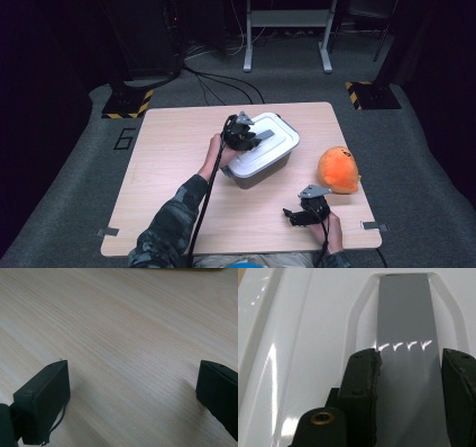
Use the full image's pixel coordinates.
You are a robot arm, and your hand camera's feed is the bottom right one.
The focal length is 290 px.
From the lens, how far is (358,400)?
0.248 ft

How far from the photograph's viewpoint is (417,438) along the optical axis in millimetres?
93

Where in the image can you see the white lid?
(304, 301)

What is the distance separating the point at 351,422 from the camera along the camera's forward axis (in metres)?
0.077

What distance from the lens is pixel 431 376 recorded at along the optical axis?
0.104 metres
